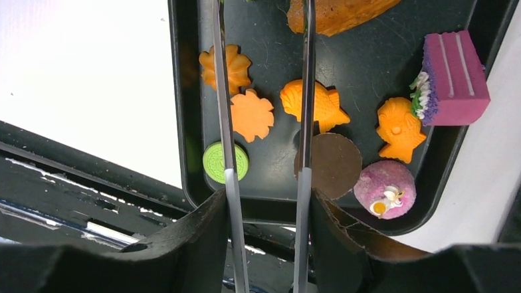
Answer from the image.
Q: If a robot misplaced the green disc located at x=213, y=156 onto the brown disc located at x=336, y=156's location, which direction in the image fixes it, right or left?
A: left
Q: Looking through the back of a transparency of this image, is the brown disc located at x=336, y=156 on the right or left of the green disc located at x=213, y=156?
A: left
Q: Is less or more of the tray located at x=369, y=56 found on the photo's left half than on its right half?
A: less
